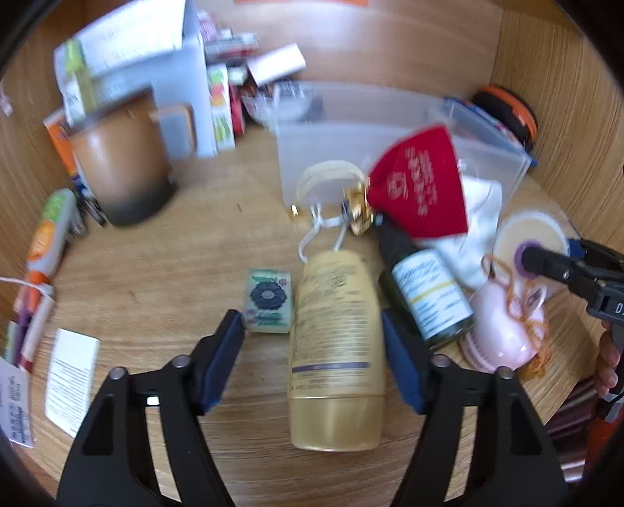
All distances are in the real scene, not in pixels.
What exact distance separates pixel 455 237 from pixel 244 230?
0.518ft

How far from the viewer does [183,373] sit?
0.064 meters

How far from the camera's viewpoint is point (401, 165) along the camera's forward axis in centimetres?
14.4

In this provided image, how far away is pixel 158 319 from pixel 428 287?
0.162 m

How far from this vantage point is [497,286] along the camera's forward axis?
10.7 cm

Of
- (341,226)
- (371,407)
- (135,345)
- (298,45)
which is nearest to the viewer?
(371,407)

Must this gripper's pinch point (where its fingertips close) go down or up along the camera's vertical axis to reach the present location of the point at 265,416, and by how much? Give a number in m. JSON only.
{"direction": "down", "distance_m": 0.050}

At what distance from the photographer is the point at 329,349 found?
0.316ft

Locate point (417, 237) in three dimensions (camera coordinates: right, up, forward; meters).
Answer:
(0.073, 0.010, 0.153)

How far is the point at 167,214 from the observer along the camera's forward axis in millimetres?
192

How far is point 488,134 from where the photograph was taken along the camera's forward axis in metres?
0.209

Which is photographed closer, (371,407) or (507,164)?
(371,407)

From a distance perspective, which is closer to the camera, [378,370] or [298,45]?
[378,370]

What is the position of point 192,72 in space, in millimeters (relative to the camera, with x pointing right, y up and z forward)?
(-132, 197, 183)

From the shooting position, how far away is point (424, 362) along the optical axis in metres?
0.073

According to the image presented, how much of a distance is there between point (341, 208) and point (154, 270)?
159 mm

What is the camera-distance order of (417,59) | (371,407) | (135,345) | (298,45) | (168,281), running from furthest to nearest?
1. (417,59)
2. (298,45)
3. (168,281)
4. (135,345)
5. (371,407)

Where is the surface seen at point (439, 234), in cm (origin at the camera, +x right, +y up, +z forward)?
(8.6, 1.2, 14.6)

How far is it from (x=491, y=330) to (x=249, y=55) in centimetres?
34.3

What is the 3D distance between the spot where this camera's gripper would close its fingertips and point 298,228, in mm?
77

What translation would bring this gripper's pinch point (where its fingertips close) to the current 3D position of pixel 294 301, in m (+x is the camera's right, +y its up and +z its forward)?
(-0.011, 0.005, 0.012)

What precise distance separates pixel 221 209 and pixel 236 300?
0.302 ft

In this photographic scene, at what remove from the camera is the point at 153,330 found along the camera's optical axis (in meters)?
0.124

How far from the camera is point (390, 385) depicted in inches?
4.43

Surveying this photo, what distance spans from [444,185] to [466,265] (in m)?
0.063

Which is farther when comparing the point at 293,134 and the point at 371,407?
the point at 293,134

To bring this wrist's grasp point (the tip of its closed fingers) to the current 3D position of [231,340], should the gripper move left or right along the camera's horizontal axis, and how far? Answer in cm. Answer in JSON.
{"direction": "left", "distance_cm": 3.4}
